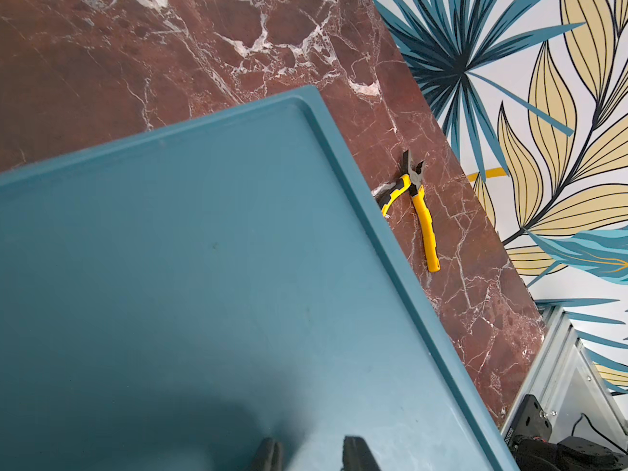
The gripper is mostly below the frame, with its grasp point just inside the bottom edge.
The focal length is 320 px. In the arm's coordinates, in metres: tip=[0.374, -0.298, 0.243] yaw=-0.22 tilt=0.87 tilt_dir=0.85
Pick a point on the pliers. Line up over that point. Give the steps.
Pliers: at (420, 205)
Going straight down, the gripper lands at: (305, 447)
Gap right in the picture: about 0.313 m
Gap up in the picture: about 0.236 m
Picture right, in the arm's axes = (cos(yaw), sin(yaw)) = (cos(-0.22), sin(-0.22)) = (0.976, -0.218)
Picture up, in the arm's axes = (-sin(yaw), cos(yaw)) = (0.218, 0.976)
Move = gap right * picture right + gap up * picture up = 0.313 * (0.976, -0.218) + 0.236 * (0.218, 0.976) = (0.357, 0.162) m
Goal = tip + move = (0.374, -0.298) + (0.357, 0.162) = (0.731, -0.136) m
Length of the move = sqrt(0.357^2 + 0.162^2) = 0.392 m
Lined up to begin with (within 0.02 m)? 0.392 >= 0.02, so no
